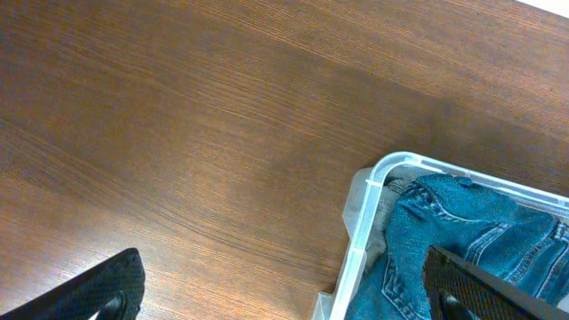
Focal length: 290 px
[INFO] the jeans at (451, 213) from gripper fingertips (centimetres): 20
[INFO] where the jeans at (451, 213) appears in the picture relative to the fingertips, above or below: above
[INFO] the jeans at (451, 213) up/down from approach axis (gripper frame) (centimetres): down: 7
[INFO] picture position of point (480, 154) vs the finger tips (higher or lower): higher
